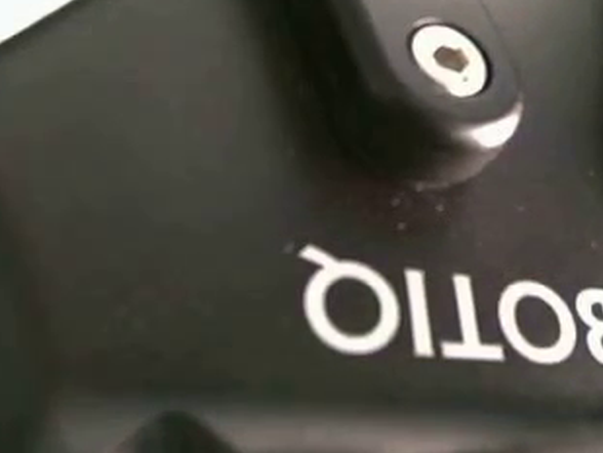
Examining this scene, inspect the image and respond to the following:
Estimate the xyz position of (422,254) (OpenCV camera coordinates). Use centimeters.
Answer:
(1.0, 0.2, 6.3)

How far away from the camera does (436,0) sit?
6.6 cm

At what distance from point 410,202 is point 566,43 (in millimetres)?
30

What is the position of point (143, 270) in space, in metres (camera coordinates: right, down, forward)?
(-0.011, 0.003, 0.056)

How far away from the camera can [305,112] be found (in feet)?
0.218

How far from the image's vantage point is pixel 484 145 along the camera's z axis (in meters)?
0.062

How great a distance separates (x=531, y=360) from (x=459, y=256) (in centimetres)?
1.0

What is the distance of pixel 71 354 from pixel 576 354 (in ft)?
0.126

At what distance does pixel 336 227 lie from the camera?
62mm

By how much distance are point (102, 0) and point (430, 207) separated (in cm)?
3.3

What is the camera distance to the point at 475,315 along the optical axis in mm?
61

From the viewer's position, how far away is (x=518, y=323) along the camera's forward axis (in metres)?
0.062

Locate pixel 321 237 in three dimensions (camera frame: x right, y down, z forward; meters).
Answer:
(0.002, 0.001, 0.061)

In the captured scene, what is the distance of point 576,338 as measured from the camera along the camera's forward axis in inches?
2.48

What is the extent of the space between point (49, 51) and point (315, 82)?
0.84 inches

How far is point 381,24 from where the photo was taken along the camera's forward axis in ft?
0.207

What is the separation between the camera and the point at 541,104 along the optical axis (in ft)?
0.242

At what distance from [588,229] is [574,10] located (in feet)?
0.093
